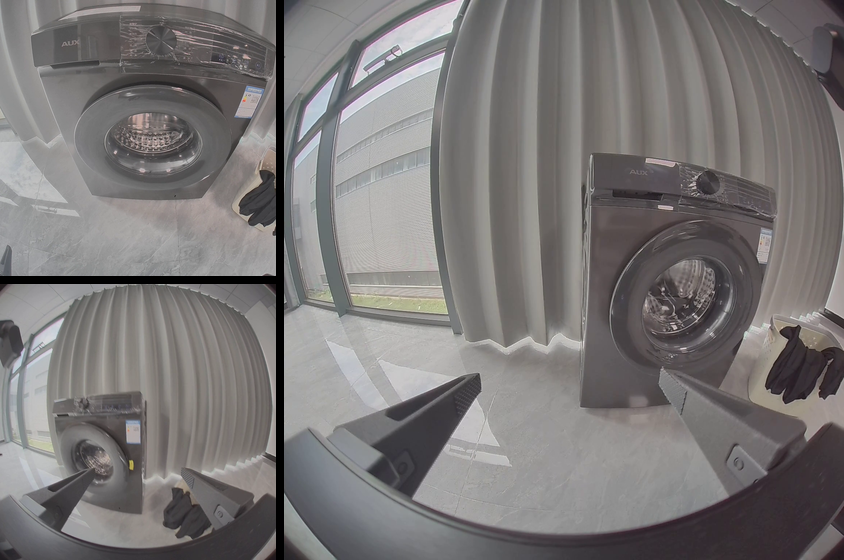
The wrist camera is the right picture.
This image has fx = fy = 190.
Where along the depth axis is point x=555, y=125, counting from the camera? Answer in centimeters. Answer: approximately 68.6 centimeters
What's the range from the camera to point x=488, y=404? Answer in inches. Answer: approximately 25.7 inches
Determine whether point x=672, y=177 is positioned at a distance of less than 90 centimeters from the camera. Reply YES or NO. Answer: YES
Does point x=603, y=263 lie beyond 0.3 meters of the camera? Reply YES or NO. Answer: YES
